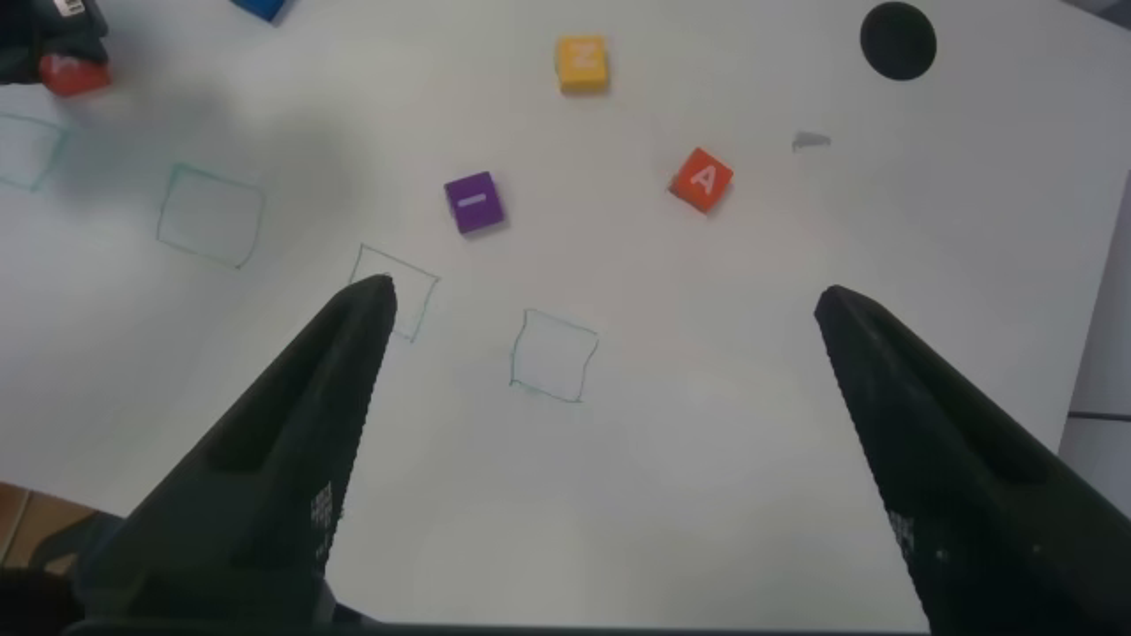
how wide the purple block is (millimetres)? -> Looks like 28 millimeters.
